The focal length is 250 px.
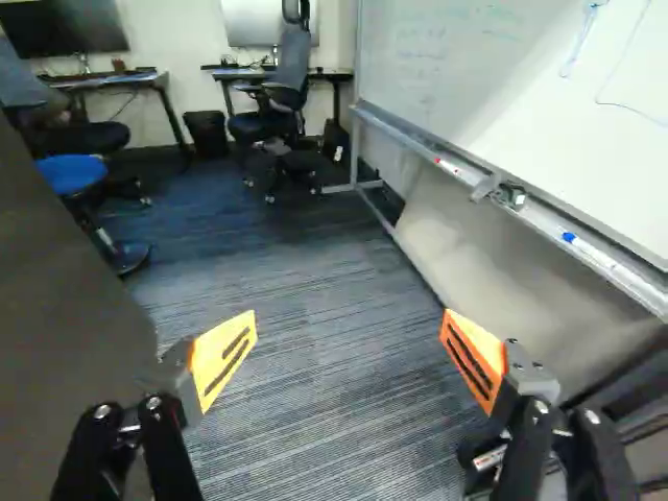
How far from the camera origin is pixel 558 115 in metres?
0.584

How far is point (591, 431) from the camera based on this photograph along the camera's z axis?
91 millimetres

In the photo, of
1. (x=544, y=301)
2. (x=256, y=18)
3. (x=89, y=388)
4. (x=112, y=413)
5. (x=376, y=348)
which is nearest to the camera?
(x=112, y=413)

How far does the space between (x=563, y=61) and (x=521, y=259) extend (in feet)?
1.926

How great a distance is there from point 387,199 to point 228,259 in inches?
49.91

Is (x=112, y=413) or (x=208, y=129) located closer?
(x=112, y=413)

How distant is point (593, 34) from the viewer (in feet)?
1.587

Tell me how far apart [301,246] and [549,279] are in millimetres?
1242

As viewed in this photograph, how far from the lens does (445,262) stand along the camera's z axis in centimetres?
129.0

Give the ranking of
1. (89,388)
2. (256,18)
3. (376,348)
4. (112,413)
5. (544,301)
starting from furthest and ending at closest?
(256,18) > (376,348) > (544,301) > (89,388) > (112,413)

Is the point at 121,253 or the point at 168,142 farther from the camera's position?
the point at 168,142

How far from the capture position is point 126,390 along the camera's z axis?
761mm

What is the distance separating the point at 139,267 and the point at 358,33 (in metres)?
1.847

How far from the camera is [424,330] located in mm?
1177

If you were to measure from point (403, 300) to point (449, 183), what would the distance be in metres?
0.624

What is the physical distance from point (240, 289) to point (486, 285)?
1.185 metres

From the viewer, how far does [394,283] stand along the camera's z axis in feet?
4.554

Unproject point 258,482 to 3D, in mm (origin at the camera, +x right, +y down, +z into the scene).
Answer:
(-262, 687, 757)

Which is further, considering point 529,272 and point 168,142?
point 168,142

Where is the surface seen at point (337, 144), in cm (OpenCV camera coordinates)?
(-5.7, -122.2, 259.9)

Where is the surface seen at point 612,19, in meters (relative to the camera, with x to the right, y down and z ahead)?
(0.532, -0.478, 0.448)

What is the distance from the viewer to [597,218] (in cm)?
55.8

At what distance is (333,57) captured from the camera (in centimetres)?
266.2
